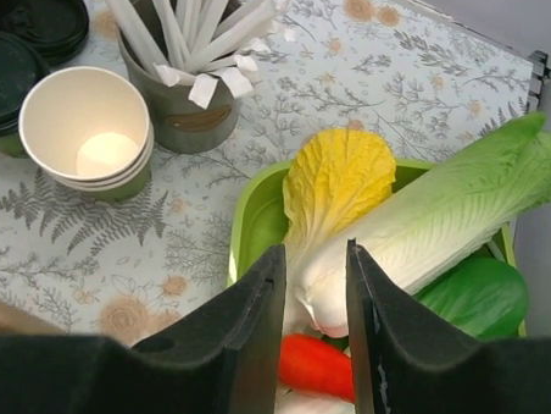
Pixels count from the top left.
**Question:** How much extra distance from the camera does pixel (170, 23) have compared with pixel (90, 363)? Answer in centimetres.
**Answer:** Just about 35 cm.

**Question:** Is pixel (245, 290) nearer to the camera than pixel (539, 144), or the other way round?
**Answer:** The nearer one is pixel (245, 290).

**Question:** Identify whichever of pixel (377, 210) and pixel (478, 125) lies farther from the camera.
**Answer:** I'd go with pixel (478, 125).

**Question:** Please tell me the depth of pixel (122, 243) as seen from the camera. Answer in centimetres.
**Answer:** 49 cm, roughly.

